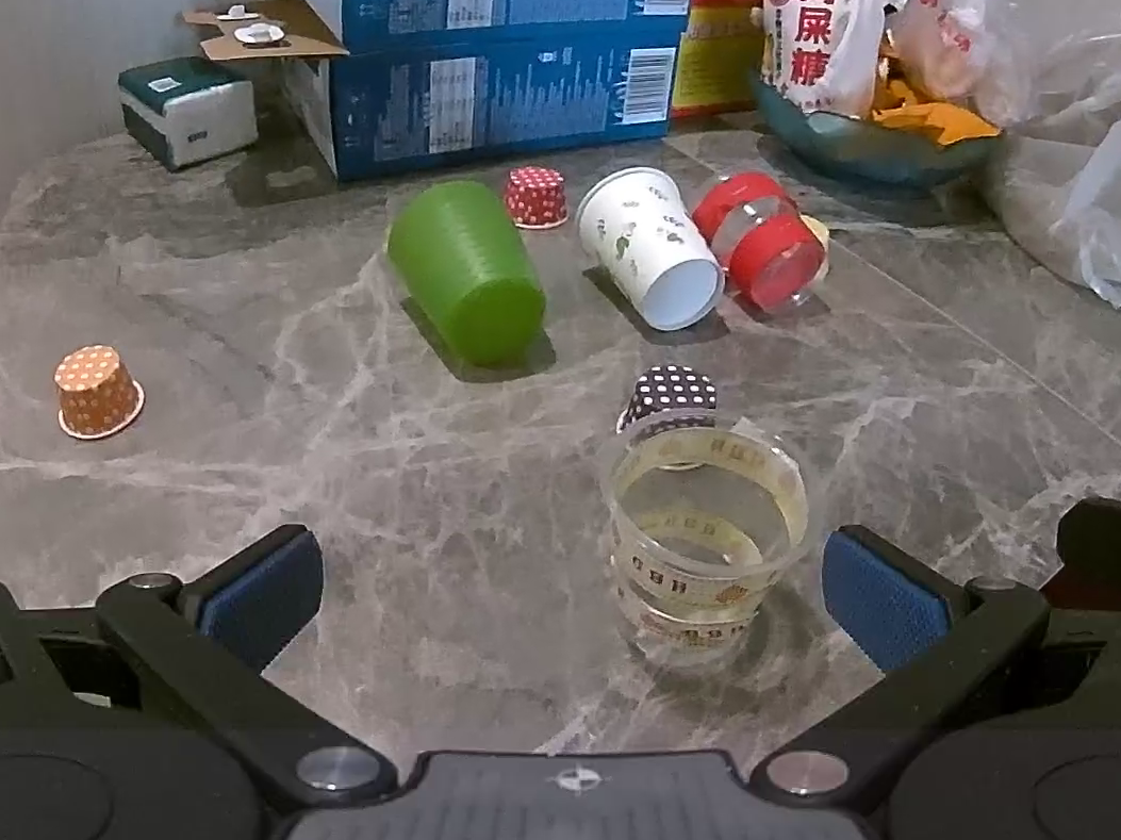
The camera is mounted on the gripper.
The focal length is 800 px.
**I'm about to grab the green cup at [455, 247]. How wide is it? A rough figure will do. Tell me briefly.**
roughly 63mm

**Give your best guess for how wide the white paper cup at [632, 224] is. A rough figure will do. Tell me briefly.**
Close to 55mm.

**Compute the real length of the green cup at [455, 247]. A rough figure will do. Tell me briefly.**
close to 103mm

